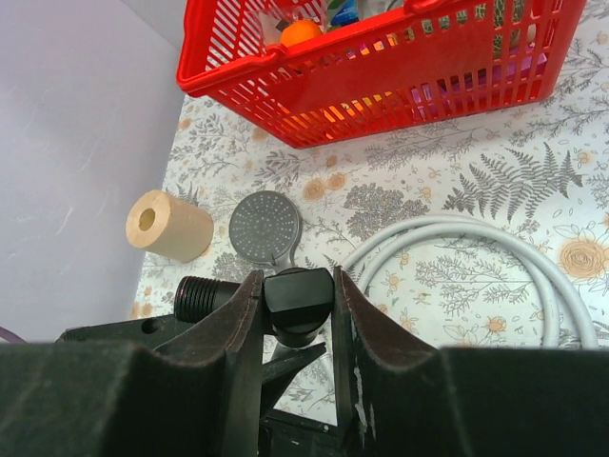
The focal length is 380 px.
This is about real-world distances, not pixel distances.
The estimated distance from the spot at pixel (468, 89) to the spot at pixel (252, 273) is 425 mm.
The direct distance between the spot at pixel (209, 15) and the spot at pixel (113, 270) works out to 527 mm.
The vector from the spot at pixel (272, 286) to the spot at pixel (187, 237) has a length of 549 mm.
